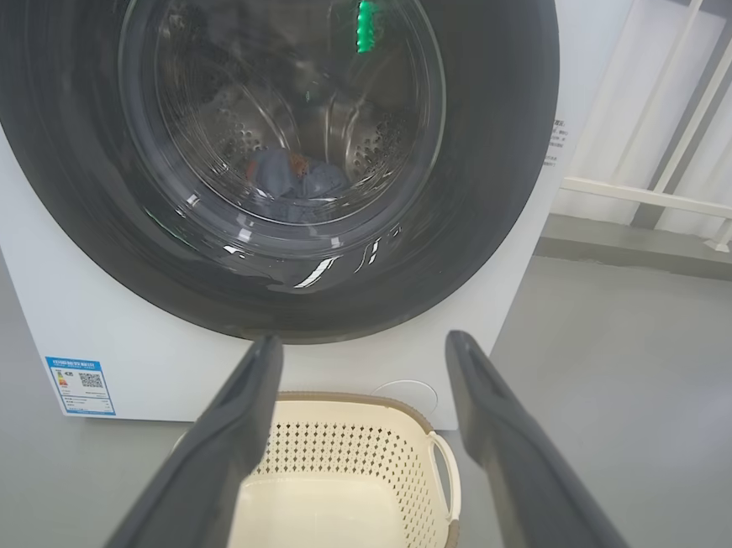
Guess how far the point at [689, 131] is from the lens. Measure in cm. Roughly is fine. Use a full sentence.
Answer:
Relative to the camera, the point at [689, 131] sits at a depth of 125 cm.
Compute the norm of the vector from the point at [660, 328] to the point at [231, 350]. Measure in cm. Roughly is fine. Use a full sentence.
Answer:
A string stretched from the point at [660, 328] to the point at [231, 350] would measure 104 cm.
Give the depth of the point at [320, 330] relative to the camera. Measure in cm. Roughly is fine. Use a full sentence.
Answer:
From the viewpoint of this photo, the point at [320, 330] is 45 cm away.
depth of the point at [231, 350]
Measure in cm. Roughly is fine. Use a full sentence.
Answer:
The point at [231, 350] sits 51 cm from the camera.
Ranking the point at [513, 173] and the point at [0, 375] by distance from the camera, which comes out farther? Use a full sentence.
Answer:
Looking at the point at [513, 173] and the point at [0, 375], the one further back is the point at [0, 375].
